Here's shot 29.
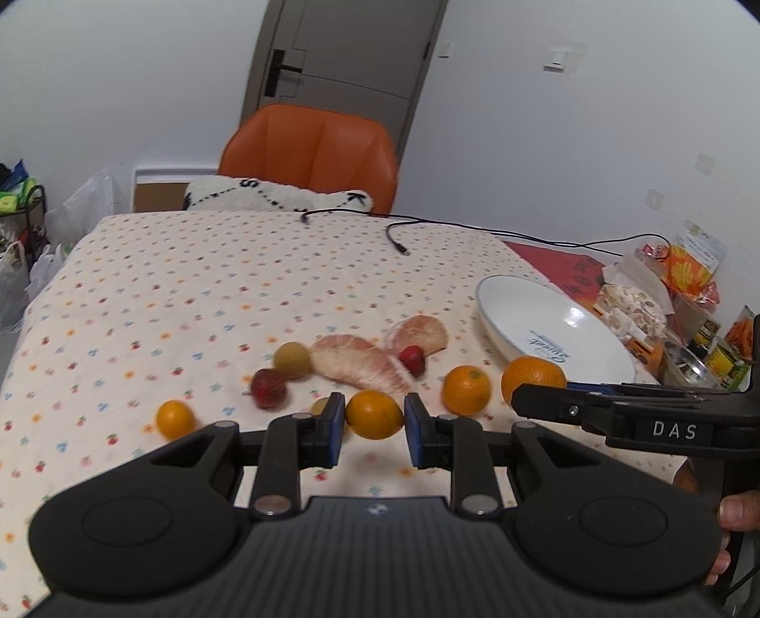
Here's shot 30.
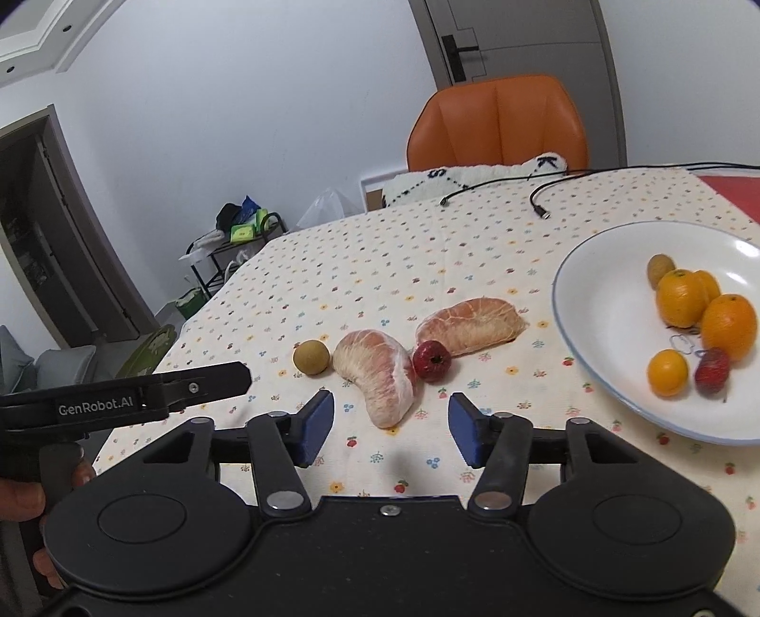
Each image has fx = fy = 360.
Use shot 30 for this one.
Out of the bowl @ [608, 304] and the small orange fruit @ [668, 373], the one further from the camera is the bowl.
